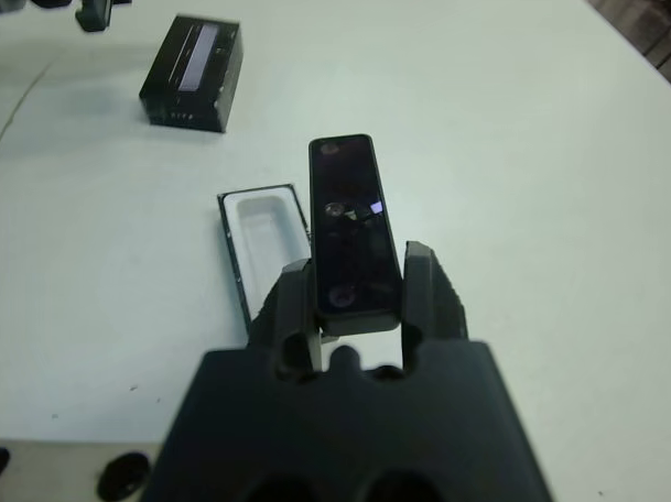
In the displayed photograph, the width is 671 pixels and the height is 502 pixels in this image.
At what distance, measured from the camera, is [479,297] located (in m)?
0.219

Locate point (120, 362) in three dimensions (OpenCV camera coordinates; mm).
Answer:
(-114, 60, 175)

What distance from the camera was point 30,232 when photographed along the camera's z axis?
20.8 cm

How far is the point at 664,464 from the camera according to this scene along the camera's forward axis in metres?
0.174

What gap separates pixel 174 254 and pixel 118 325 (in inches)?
1.99

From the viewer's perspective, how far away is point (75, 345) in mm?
177

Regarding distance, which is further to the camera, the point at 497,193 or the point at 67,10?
the point at 67,10

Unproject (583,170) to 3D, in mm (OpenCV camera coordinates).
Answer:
(231, -76, 298)

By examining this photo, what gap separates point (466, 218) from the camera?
0.252 metres

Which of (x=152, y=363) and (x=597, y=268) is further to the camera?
(x=597, y=268)

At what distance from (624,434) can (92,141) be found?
0.408m

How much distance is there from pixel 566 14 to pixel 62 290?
2.166 feet

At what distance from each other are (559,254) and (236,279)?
0.776 ft

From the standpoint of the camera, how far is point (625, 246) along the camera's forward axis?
0.843 feet

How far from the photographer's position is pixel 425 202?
0.256m

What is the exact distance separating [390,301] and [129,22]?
1.287ft

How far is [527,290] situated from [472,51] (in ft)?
0.964

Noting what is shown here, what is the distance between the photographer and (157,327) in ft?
0.612

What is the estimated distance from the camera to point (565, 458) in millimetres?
172

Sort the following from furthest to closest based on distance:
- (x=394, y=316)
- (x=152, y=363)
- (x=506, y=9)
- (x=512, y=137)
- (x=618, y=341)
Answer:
(x=506, y=9), (x=512, y=137), (x=618, y=341), (x=152, y=363), (x=394, y=316)

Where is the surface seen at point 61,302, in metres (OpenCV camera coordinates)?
(-0.154, 0.029, 0.188)

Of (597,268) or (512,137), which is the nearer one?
(597,268)

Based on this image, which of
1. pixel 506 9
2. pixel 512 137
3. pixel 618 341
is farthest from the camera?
pixel 506 9
